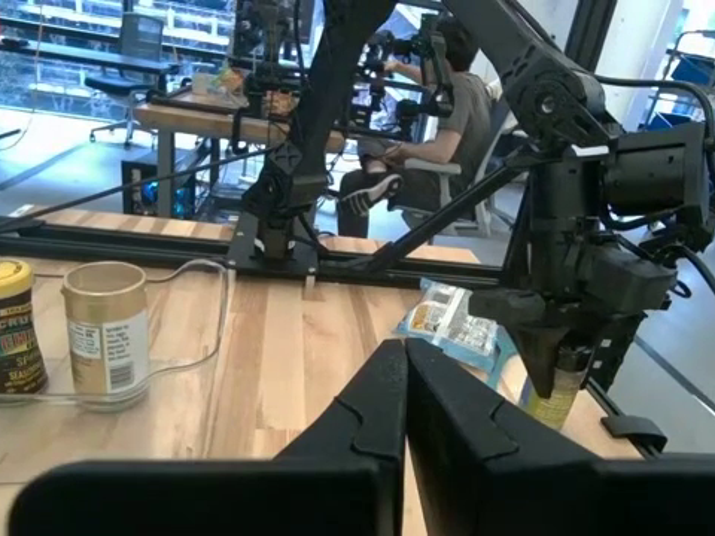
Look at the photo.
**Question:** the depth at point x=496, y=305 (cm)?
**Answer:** Approximately 38.0 cm.

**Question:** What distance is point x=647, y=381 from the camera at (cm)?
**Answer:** About 213.1 cm from the camera.

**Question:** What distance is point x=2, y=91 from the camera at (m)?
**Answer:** I'd say 3.866 m.

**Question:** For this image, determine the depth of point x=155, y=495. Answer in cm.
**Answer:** It's about 3.5 cm away.

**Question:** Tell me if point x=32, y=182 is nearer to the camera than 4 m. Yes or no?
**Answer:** Yes.

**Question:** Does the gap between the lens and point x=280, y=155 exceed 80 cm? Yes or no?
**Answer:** No.

